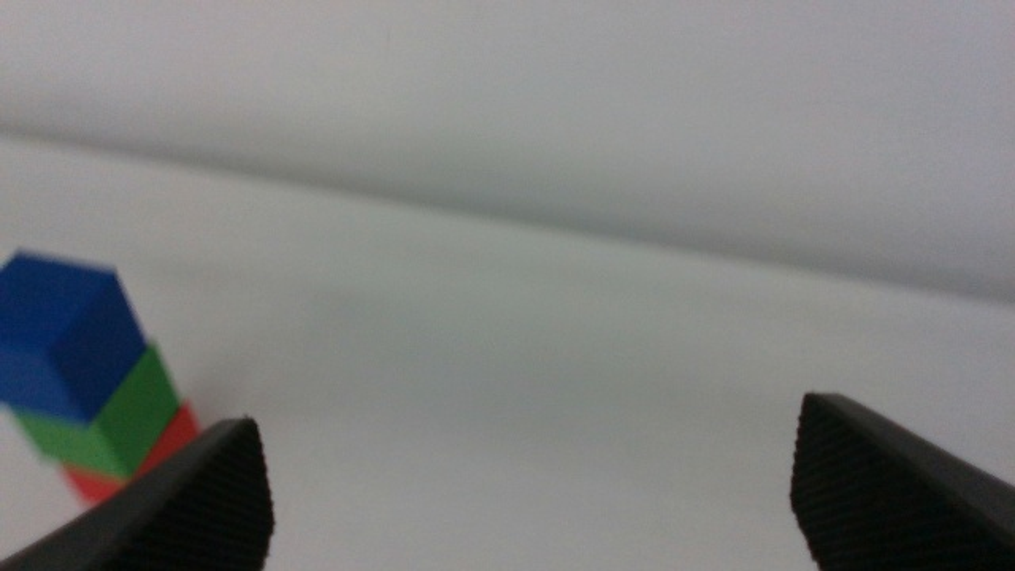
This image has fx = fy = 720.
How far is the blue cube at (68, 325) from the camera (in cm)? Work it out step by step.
Real size ≈ 7.0 cm
Edge pixels: (51, 415), (81, 265)
Apparent size = √((81 − 51)² + (415 − 265)²) = 153 px
Depth = focal length × real size / apparent size = 720 × 7.0 / 153 = 32.9 cm
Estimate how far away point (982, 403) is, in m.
0.505
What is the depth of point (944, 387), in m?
0.513
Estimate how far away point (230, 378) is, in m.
0.463
